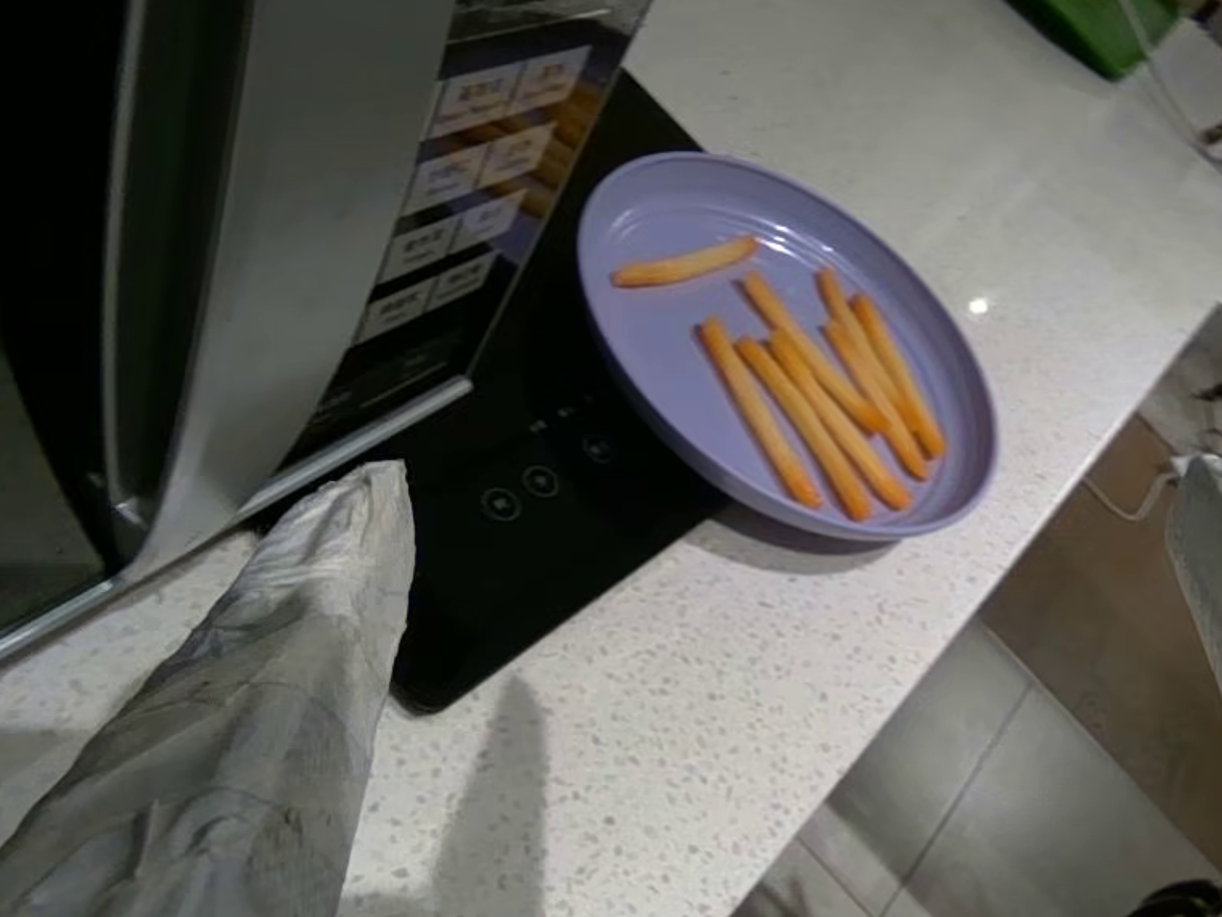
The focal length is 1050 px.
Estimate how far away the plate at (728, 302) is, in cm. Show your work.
Physical span ≈ 19.1 cm
Edge pixels: (598, 188), (967, 511)
Span in pixels = √((967 − 598)² + (511 − 188)²) = 490 px
Depth = focal length × physical span ÷ span in pixels = 1050 × 19.1 ÷ 490 = 40.9 cm
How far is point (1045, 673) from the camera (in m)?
1.614
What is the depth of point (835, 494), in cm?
40.6
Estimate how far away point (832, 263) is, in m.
0.480
